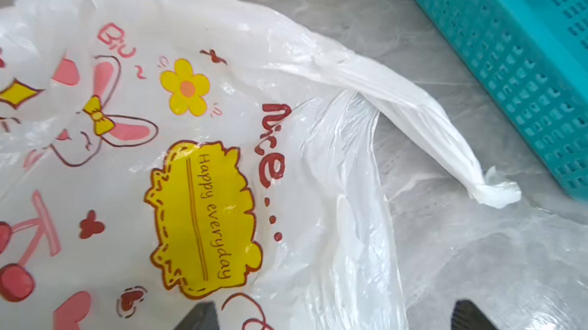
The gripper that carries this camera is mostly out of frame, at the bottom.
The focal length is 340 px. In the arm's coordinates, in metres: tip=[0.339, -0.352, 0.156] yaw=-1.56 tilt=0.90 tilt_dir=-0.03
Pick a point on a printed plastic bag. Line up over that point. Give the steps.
Printed plastic bag: at (122, 160)
Where the gripper would land: (324, 309)
Offset right in the image ~ -0.146 m
Offset up in the image ~ 0.092 m
Image right, in the arm's axes = (cos(yaw), sin(yaw)) = (cos(-1.56), sin(-1.56)) = (0.011, -1.000)
Image up, in the arm's axes = (-sin(yaw), cos(yaw)) = (1.000, 0.011)
Move = offset right * image right + offset up * image up = -0.146 * (0.011, -1.000) + 0.092 * (1.000, 0.011) = (0.090, 0.147) m
Goal = tip + move = (0.339, -0.352) + (0.090, 0.147) = (0.429, -0.205) m
Length of the move = sqrt(0.090**2 + 0.147**2) = 0.172 m
Already lined up (within 0.02 m)? 0.172 >= 0.02, so no
